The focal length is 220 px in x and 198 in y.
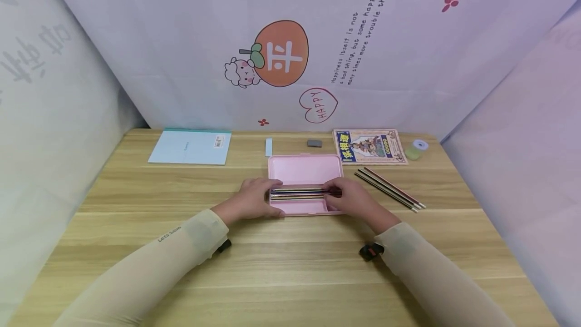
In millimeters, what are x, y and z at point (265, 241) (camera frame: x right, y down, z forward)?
(-43, 194, 481)

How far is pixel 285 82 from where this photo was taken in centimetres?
54.9

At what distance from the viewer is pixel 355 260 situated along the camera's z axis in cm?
46.6

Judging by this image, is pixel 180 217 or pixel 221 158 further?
pixel 221 158

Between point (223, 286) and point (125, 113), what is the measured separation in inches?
23.33

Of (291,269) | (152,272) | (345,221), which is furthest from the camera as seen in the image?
(345,221)

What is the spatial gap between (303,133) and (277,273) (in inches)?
18.26

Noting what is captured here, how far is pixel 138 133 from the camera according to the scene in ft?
2.178

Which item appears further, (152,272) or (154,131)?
(154,131)

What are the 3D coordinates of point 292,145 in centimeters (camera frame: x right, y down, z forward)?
(2.2, -5.9, 66.7)

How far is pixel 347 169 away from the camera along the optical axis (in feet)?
2.035

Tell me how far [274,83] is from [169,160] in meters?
0.370

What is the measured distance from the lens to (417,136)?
709 mm

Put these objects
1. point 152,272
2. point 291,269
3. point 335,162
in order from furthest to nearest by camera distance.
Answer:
point 335,162, point 291,269, point 152,272

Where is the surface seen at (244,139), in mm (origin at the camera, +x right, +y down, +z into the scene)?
(-126, -80, 676)

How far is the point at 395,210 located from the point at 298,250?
27.3 cm

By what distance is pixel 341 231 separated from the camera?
0.501 metres

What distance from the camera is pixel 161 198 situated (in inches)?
20.78

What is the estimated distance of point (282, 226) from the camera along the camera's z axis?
50.7 cm

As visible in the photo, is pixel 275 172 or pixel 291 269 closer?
pixel 291 269

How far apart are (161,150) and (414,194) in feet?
2.341

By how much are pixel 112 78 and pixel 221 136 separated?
303mm

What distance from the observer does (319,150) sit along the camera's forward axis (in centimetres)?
64.6
